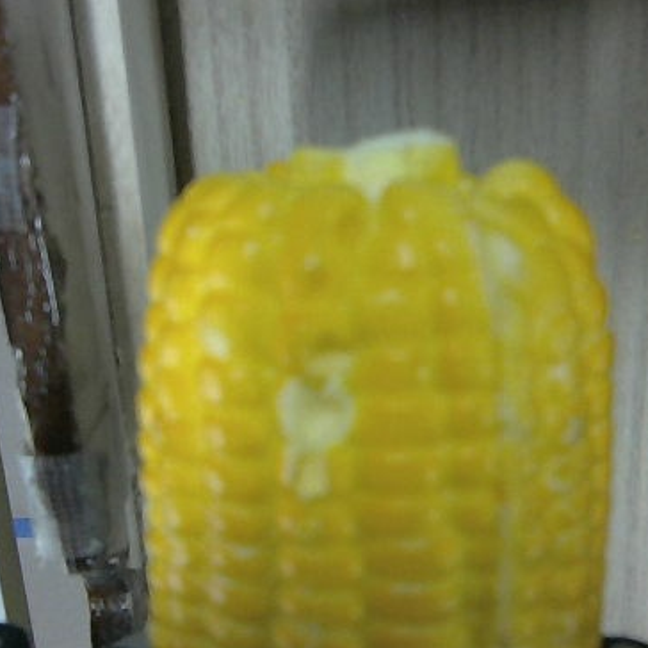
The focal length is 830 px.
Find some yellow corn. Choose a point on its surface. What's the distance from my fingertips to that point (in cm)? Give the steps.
Where the fingertips would meet: at (344, 580), depth ≈ 16.0 cm
Yellow corn: at (376, 356), depth ≈ 8.6 cm
Forward = object depth - fingertip depth = 8.6 - 16.0 = -7.4 cm
Right of the fingertips ≈ -0.3 cm
Down from the fingertips ≈ -5.0 cm
Distance = √(forward² + right² + down²) = √((-7.4)² + (-0.3)² + (-5.0)²) = 8.9 cm
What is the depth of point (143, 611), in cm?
17.8
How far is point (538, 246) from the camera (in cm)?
9.2
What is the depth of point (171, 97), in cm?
19.3
